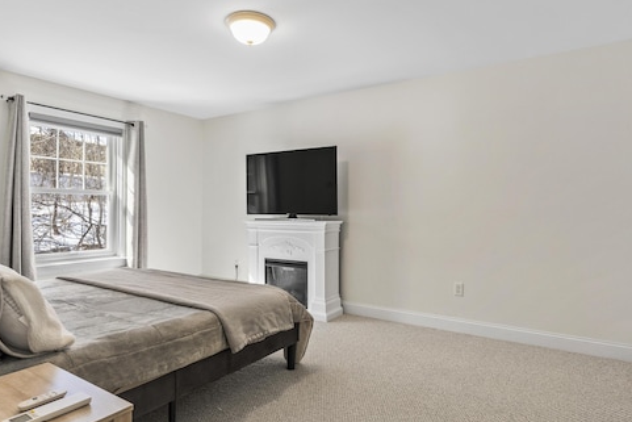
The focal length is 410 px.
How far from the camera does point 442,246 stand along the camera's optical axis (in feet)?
12.8

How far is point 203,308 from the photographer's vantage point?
7.81 feet

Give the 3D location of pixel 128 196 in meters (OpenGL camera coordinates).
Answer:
(-2.19, 0.17, -4.80)

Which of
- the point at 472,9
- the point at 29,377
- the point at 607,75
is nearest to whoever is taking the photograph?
the point at 29,377

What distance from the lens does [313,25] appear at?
2895mm

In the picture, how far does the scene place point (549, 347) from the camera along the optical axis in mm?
3355

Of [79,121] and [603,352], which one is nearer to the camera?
[603,352]

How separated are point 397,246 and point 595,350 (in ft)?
5.96

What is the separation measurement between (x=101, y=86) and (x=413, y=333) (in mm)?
3954

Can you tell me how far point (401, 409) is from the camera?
2.35 metres

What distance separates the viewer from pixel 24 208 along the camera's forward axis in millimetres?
3748

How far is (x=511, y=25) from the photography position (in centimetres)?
290

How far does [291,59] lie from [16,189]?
8.95 ft

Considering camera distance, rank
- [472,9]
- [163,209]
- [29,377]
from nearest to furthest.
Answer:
[29,377] < [472,9] < [163,209]

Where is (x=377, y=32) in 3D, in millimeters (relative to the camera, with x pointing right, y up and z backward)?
(453, 1307, -3000)

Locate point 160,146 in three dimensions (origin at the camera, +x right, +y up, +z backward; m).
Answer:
(-1.96, 0.81, -5.19)

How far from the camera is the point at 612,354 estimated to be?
312 centimetres

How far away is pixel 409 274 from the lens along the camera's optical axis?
13.4 feet

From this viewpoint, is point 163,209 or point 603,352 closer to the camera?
point 603,352

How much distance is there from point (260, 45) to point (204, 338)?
7.44ft

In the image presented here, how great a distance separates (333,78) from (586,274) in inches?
110

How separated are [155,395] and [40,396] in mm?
732

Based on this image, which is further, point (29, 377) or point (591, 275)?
point (591, 275)
